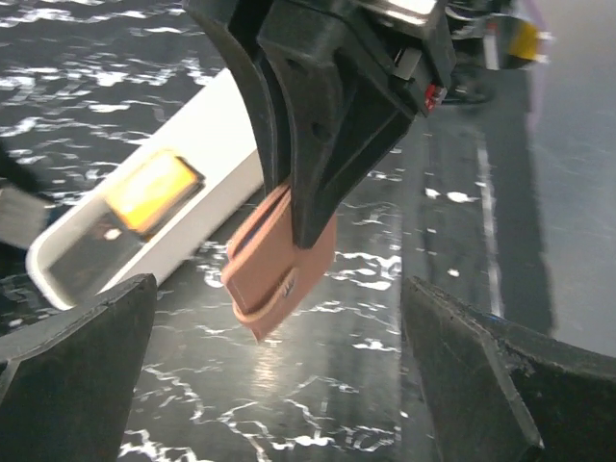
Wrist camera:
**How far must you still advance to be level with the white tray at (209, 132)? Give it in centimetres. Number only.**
34.6

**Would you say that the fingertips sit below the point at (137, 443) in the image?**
no

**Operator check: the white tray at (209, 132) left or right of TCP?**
left

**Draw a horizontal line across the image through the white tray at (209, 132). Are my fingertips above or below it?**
below

